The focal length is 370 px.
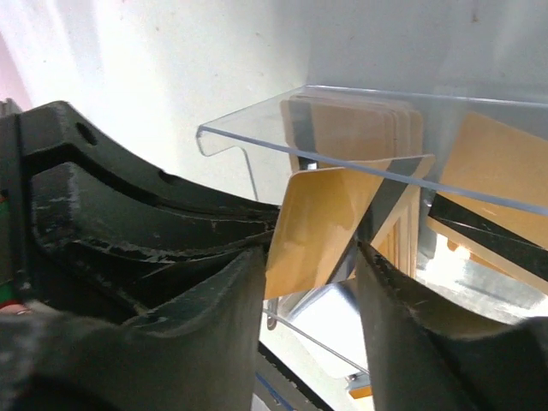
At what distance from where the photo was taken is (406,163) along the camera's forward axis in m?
0.132

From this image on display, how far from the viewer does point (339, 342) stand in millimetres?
247

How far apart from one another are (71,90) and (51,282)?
419mm

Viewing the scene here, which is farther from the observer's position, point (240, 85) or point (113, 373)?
point (240, 85)

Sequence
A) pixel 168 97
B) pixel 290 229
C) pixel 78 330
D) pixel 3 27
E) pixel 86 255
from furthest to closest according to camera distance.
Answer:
pixel 3 27 → pixel 168 97 → pixel 290 229 → pixel 86 255 → pixel 78 330

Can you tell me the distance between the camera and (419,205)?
148mm

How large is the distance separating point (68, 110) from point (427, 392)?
112mm

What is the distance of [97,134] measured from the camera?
0.115m

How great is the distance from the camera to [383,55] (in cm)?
14.0

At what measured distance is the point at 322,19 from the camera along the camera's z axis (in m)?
0.153

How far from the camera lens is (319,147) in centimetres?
15.6

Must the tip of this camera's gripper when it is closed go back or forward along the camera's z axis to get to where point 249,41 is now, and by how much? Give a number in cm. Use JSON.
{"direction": "forward", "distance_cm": 4.2}

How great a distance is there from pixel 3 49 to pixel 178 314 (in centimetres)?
68.8

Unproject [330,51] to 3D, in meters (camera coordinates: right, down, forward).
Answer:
(0.025, -0.066, 0.157)

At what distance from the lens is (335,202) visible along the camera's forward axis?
4.84 inches

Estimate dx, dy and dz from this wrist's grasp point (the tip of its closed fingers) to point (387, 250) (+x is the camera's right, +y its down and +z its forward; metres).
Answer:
(0.032, 0.001, 0.001)

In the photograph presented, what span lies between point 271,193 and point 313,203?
0.123m

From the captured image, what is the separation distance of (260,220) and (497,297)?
4.26 inches

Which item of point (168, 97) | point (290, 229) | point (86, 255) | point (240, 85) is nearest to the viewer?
point (86, 255)

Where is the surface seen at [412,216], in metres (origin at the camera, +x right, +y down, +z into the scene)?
(0.057, 0.004, 0.147)

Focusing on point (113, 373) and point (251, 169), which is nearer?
point (113, 373)

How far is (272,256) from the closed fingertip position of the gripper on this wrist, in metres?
0.022

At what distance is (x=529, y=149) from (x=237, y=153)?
6.82 inches

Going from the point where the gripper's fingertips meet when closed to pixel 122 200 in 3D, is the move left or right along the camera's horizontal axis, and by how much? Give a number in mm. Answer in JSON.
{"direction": "left", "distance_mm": 56}

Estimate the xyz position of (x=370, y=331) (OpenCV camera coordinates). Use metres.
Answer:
(0.032, 0.042, 0.120)

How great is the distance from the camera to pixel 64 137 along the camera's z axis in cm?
9.9

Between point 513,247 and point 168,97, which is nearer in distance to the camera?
point 513,247
